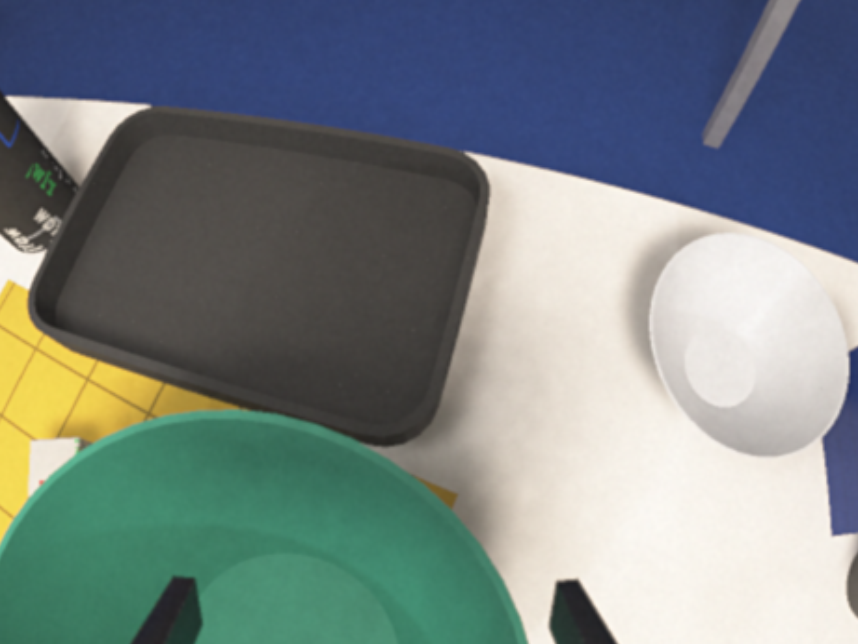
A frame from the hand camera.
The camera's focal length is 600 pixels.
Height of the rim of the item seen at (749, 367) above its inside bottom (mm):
45
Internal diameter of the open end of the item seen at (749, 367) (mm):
121
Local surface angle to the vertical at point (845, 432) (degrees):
0
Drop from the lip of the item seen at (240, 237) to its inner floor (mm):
25
